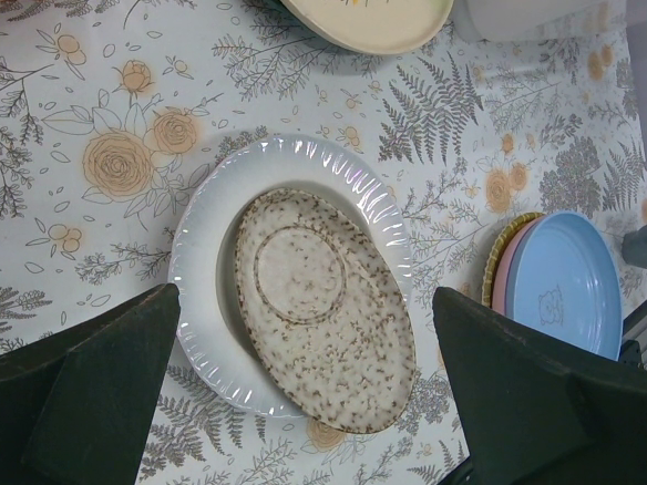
Question: I want to know the distance between the gripper fingertips and the cream plate @ (x=319, y=167). Round it. Write numbers in words.
Answer: Sixteen centimetres

Question: Report the distance the speckled plate @ (x=321, y=305) lies ahead of the fingertips along the gripper's heading. Round it. Write numbers in words.
Answer: Seven centimetres

Question: My fingers vs the speckled plate @ (x=321, y=305): how far apart, left to right? Round it. Write numbers in words.
Answer: Right: one centimetre

